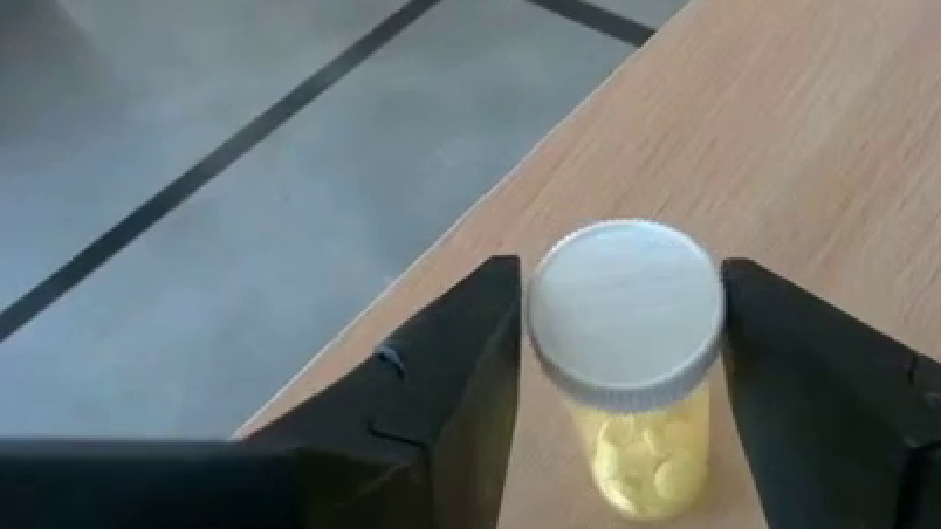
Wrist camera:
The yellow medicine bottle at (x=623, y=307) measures 21 mm across.
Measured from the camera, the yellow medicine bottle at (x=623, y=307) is 98 mm away.
